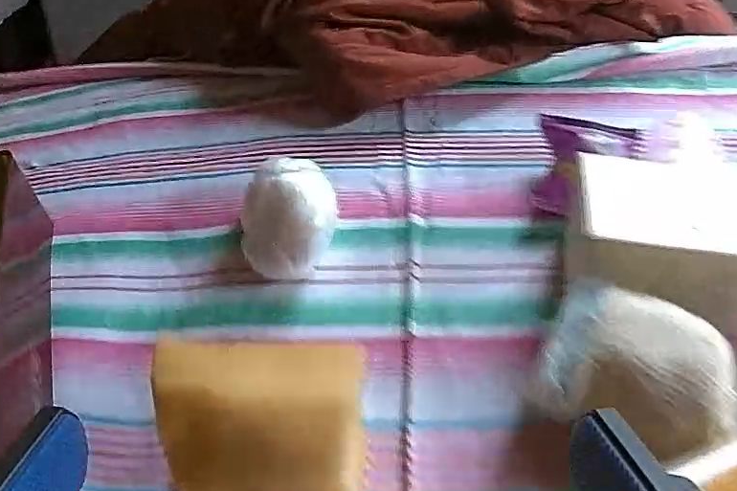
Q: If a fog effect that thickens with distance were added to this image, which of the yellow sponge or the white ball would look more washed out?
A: the white ball
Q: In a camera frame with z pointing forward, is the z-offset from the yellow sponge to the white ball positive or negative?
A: positive
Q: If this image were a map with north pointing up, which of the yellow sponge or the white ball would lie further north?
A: the white ball
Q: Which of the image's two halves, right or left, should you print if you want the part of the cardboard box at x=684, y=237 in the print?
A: right
